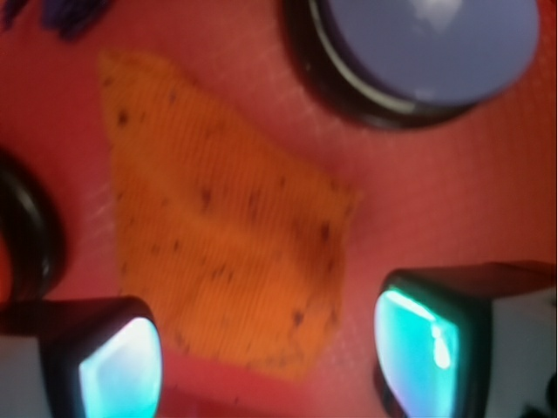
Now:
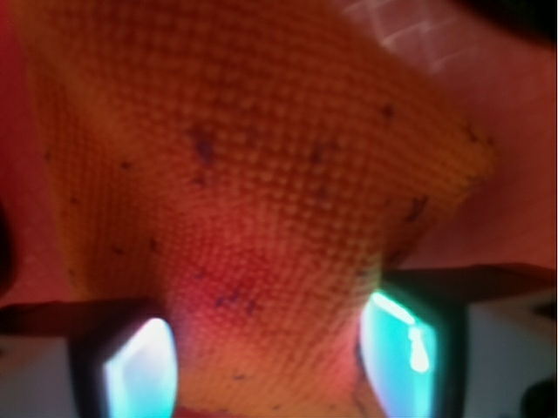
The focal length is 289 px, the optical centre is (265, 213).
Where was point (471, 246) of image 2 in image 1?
[365, 249]
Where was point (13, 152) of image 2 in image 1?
[81, 189]
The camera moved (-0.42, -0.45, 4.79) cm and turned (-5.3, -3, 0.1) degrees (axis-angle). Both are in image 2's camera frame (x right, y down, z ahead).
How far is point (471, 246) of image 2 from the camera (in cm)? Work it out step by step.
Match in image 1: (365, 249)
Lens distortion: too large to triangulate
Depth by eye ≈ 7.0 cm
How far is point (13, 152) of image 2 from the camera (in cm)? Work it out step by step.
Match in image 1: (81, 189)
Lens distortion: too large to triangulate
Depth by eye ≈ 6.8 cm
